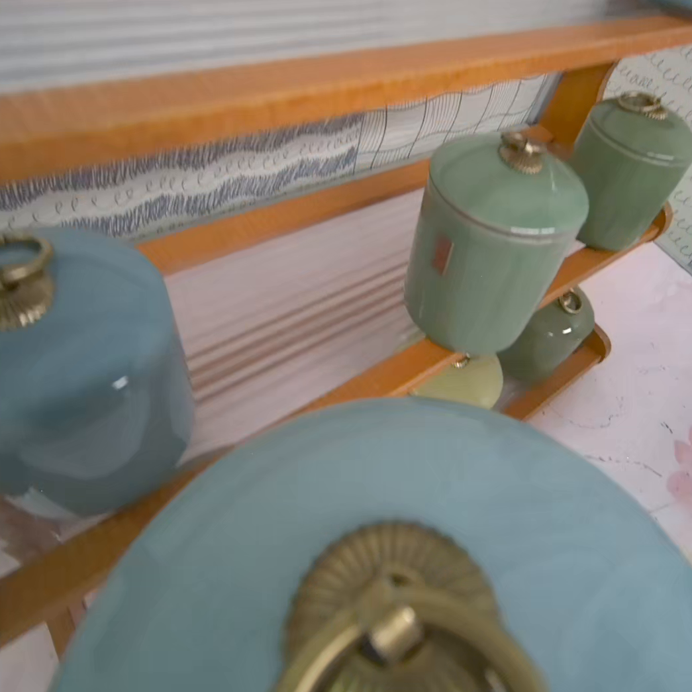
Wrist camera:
**If someone pokes the right side of the sage green canister near x=503, y=201 from the camera's perspective, does it slide farther or closer with respect to the light blue canister near x=26, y=367?
1. farther 2. closer**
2. closer

**Would a rightward swipe starting at the light blue canister near x=26, y=367, as seen by the camera, head toward the sage green canister near x=503, y=201?
1. yes 2. no**
1. yes

**Reading the image line by line, starting at the top like a page of text, which of the sage green canister near x=503, y=201 or the light blue canister near x=26, y=367 comes earlier?
1. the light blue canister 2. the sage green canister**
2. the sage green canister

**Would the left arm have the shorter reach to the bottom green canister near x=560, y=325, if arms stood at the photo's left and right edges?
1. no 2. yes**
1. no

**If the wrist turned the camera away from the bottom green canister near x=560, y=325, would it be turning right or left?
1. left 2. right**
1. left

